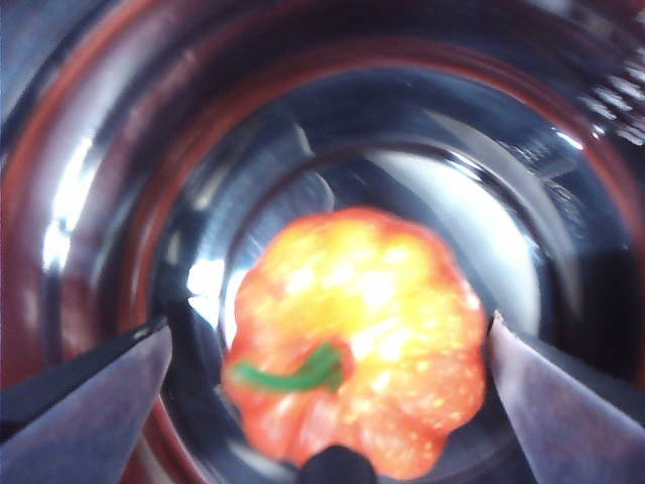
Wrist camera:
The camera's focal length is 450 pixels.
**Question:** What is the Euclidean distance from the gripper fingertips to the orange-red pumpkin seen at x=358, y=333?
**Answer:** approximately 24 mm

